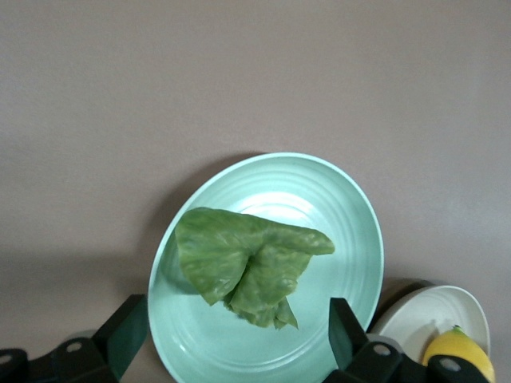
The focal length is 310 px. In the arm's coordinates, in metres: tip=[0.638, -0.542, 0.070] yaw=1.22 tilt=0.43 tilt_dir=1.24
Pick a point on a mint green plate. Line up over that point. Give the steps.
Mint green plate: at (204, 343)
Spot straight below the gripper: (209, 279)
Error right in the image: about -0.001 m
Error up in the image: about -0.055 m
Image right, in the arm's axes = (cos(yaw), sin(yaw)) = (cos(1.22), sin(1.22)) = (0.344, 0.939)
Image up, in the arm's axes = (-sin(yaw), cos(yaw)) = (-0.939, 0.344)
Move = error right * image right + error up * image up = -0.001 * (0.344, 0.939) + (-0.055) * (-0.939, 0.344) = (0.051, -0.020) m
Target = tip + move = (0.638, -0.542) + (0.051, -0.020) = (0.689, -0.562) m
Length of the move = sqrt(0.051^2 + (-0.020)^2) = 0.055 m
Already lined up (within 0.02 m)? 0.055 >= 0.02, so no
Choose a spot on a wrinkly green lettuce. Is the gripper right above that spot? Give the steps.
Wrinkly green lettuce: at (243, 261)
Spot straight below the gripper: (209, 279)
Error right in the image: about 0.027 m
Error up in the image: about 0.008 m
Image right, in the arm's axes = (cos(yaw), sin(yaw)) = (cos(1.22), sin(1.22)) = (0.344, 0.939)
Image up, in the arm's axes = (-sin(yaw), cos(yaw)) = (-0.939, 0.344)
Move = error right * image right + error up * image up = 0.027 * (0.344, 0.939) + 0.008 * (-0.939, 0.344) = (0.002, 0.028) m
Target = tip + move = (0.638, -0.542) + (0.002, 0.028) = (0.640, -0.514) m
Length of the move = sqrt(0.002^2 + 0.028^2) = 0.028 m
Lined up (within 0.02 m)? 0.028 >= 0.02, so no
